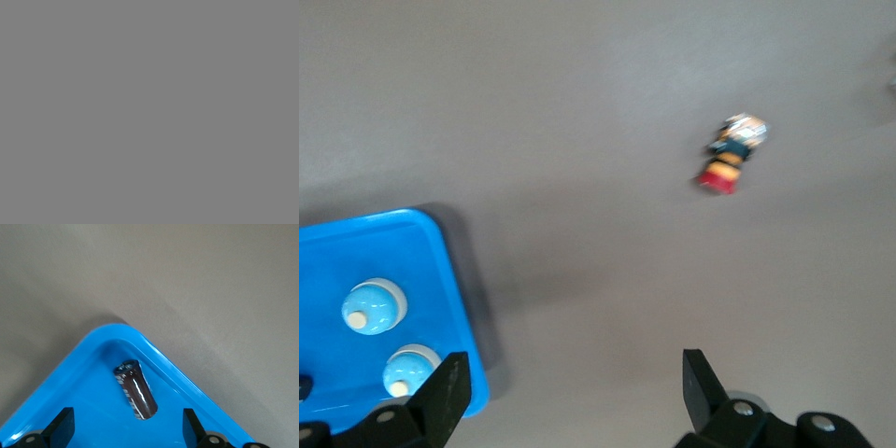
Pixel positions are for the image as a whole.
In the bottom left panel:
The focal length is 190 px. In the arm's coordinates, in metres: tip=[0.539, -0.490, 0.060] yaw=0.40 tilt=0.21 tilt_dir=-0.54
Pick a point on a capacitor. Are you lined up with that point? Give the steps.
Capacitor: pixel (136, 389)
Where the gripper would land: (125, 395)
Gap right in the picture ~ 0.011 m
Gap up in the picture ~ 0.007 m
Picture right, in the arm's axes = (cos(yaw), sin(yaw)) = (cos(0.40), sin(0.40)) = (0.921, 0.389)
Picture up, in the arm's axes = (-sin(yaw), cos(yaw)) = (-0.389, 0.921)
Move = gap right * picture right + gap up * picture up = 0.011 * (0.921, 0.389) + 0.007 * (-0.389, 0.921) = (0.007, 0.011) m
New position = tip + move = (0.539, -0.490) + (0.007, 0.011) = (0.546, -0.479) m
Distance to move = sqrt(0.007**2 + 0.011**2) = 0.013 m
Lined up (within 0.02 m)? 0.013 < 0.02, so yes
